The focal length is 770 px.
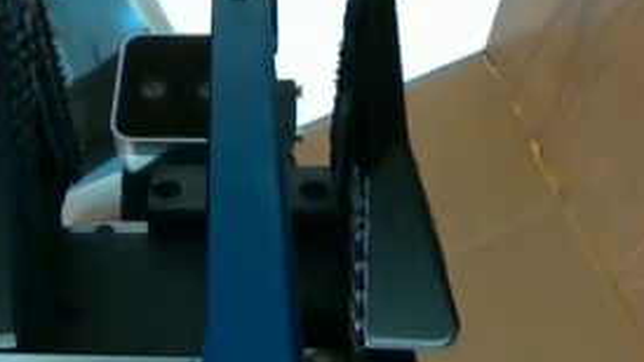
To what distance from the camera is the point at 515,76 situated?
95.6cm

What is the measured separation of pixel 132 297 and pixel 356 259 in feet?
0.16

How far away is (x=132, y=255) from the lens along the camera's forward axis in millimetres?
172

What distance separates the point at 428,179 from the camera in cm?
99.4

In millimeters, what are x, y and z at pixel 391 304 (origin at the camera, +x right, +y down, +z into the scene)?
(13, 24, 151)

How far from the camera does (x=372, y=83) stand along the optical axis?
0.14m

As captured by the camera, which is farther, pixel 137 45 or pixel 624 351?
pixel 624 351

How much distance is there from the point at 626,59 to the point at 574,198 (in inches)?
11.49

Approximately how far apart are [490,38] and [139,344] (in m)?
0.89

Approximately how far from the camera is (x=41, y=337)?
0.503 feet

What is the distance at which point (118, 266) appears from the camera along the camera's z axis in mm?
169

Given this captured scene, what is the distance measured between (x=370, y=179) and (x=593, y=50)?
64.7cm

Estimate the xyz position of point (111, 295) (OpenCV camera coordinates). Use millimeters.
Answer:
(-46, 25, 162)

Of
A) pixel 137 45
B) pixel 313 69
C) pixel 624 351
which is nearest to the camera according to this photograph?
pixel 137 45

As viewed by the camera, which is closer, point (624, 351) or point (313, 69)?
point (313, 69)

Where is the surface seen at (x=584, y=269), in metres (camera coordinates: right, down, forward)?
(0.307, 0.103, 0.952)

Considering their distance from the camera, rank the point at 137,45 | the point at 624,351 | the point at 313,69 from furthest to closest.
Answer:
the point at 624,351 → the point at 313,69 → the point at 137,45

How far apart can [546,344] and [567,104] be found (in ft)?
0.94

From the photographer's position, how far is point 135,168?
21.4 cm

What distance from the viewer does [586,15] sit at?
713mm

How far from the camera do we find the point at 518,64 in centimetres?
93.1

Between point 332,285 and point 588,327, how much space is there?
2.676 ft
